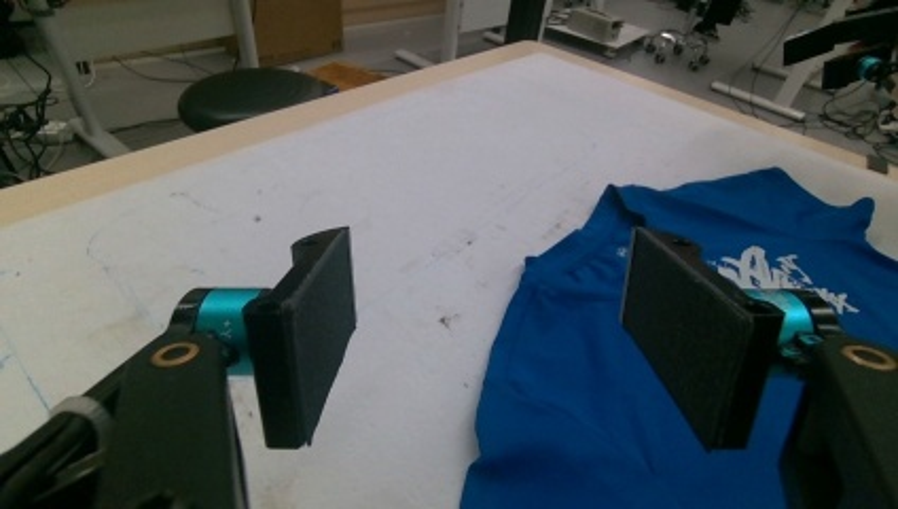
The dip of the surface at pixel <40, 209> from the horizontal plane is 0°.
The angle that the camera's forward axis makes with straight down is 49°.
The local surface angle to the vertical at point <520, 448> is 80°.
